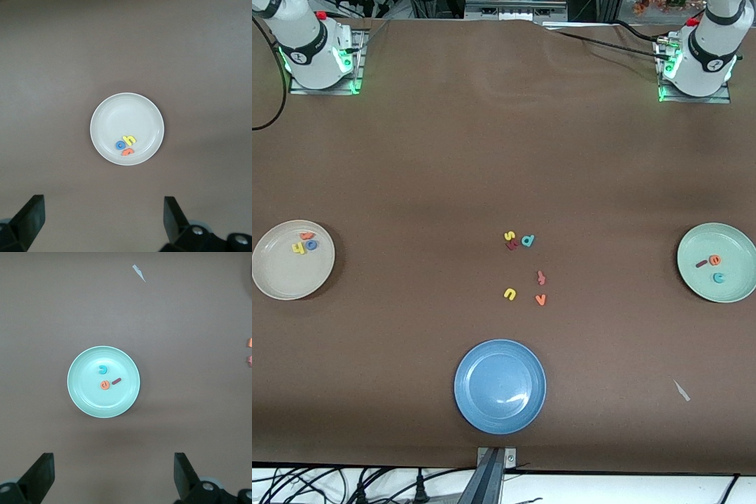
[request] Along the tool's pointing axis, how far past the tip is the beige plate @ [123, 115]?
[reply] 0.402m along the approach axis.
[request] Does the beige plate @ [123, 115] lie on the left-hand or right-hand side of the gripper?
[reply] Easy: right.
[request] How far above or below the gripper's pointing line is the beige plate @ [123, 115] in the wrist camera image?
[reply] Roughly 0.044m up.
